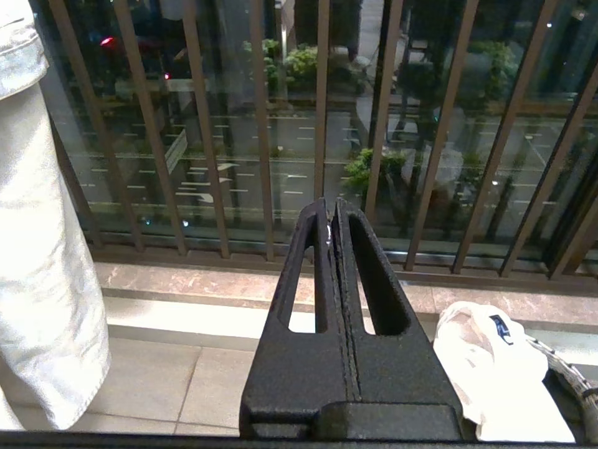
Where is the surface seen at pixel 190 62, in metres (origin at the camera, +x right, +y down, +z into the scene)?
(-0.213, -0.320, 0.801)

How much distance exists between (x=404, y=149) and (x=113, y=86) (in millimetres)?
641

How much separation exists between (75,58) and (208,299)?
0.676m

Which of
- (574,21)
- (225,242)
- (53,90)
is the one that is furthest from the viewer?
(225,242)

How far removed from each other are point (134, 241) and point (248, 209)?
1.200ft

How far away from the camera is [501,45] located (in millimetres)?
717

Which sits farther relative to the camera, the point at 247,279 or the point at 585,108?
the point at 247,279

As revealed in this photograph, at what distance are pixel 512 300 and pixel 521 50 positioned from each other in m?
0.607

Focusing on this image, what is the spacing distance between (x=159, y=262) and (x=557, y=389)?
994 millimetres

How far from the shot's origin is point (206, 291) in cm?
111.2

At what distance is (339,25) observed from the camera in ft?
2.370

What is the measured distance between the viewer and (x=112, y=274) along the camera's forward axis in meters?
1.152

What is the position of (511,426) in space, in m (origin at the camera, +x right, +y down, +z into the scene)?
(0.372, 0.353, 0.706)

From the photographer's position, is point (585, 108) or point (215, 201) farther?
point (215, 201)

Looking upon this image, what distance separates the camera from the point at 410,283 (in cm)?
107.8

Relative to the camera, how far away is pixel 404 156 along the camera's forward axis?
0.895 meters

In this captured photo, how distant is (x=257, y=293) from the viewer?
3.553ft

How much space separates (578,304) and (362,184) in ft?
2.062

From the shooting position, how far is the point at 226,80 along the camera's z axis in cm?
81.9

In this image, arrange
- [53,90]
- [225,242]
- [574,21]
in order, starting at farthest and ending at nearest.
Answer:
1. [225,242]
2. [53,90]
3. [574,21]

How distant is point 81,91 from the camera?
88.9 cm

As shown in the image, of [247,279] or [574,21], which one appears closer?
[574,21]

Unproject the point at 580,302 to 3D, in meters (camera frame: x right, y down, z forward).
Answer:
(0.708, 0.195, 1.021)
